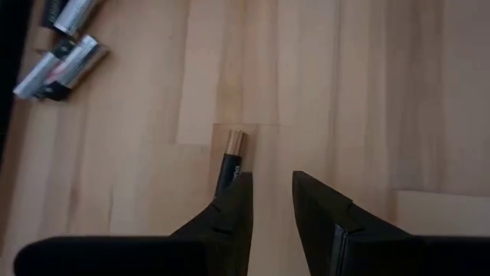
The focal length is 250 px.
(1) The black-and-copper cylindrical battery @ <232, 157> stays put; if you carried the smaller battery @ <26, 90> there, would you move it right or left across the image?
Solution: right
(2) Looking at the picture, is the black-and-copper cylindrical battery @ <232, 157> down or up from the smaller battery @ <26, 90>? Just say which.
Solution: down
